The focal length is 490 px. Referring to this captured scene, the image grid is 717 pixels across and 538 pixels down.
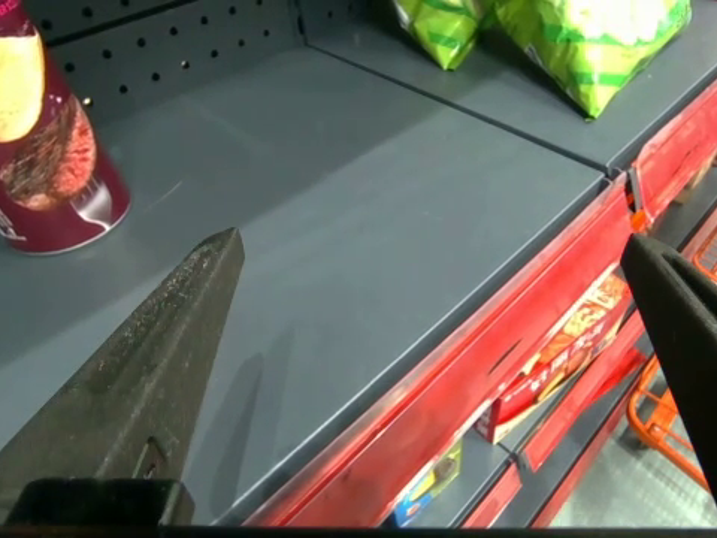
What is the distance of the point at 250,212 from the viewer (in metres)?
0.259

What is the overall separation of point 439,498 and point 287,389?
0.417 metres

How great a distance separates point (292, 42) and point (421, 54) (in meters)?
0.102

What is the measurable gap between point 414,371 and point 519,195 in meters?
0.123

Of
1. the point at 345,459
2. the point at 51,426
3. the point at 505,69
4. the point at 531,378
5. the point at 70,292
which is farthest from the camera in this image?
the point at 531,378

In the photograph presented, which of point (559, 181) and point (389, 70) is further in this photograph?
point (389, 70)

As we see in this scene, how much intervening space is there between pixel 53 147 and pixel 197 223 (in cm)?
6.9

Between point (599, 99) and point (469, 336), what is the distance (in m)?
0.192

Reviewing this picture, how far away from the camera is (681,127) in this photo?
28.7 centimetres

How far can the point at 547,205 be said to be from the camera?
0.820 feet

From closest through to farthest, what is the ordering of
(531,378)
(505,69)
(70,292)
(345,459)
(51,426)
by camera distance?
(51,426) < (345,459) < (70,292) < (505,69) < (531,378)

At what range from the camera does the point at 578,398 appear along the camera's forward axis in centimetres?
64.4

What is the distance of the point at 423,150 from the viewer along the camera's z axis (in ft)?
0.949

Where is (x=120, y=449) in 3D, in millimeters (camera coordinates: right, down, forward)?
(-33, 25, 70)

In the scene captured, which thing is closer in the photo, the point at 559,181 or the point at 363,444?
the point at 363,444

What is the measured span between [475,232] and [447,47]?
0.594 ft

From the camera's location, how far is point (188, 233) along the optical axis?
9.93 inches

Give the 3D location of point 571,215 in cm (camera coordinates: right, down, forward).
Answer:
(11.2, -2.8, 25.0)

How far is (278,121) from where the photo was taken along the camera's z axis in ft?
1.040

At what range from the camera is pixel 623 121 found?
298 mm

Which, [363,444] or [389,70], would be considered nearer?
[363,444]

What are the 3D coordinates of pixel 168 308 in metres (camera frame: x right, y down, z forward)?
(-0.036, 0.008, 0.096)

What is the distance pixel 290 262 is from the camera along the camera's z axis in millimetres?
234
